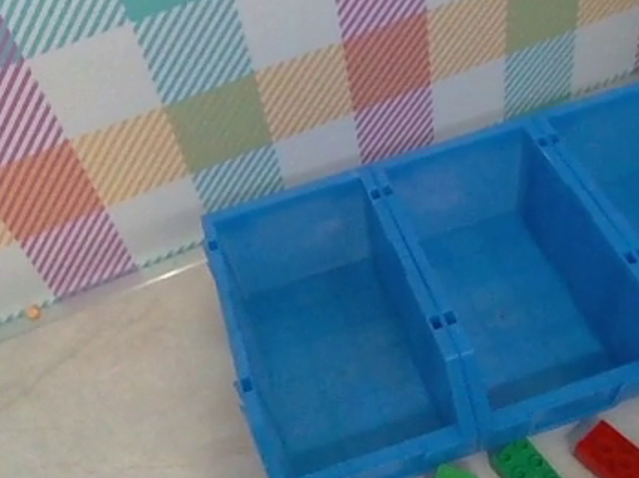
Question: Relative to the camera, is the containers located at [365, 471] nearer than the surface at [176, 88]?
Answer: Yes.

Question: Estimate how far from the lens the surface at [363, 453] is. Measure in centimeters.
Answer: 58.1 centimeters.

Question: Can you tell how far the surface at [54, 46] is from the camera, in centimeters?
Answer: 56.3 centimeters.

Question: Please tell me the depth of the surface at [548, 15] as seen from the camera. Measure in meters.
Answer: 0.736 meters.

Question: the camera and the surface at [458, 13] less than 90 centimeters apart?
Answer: Yes.

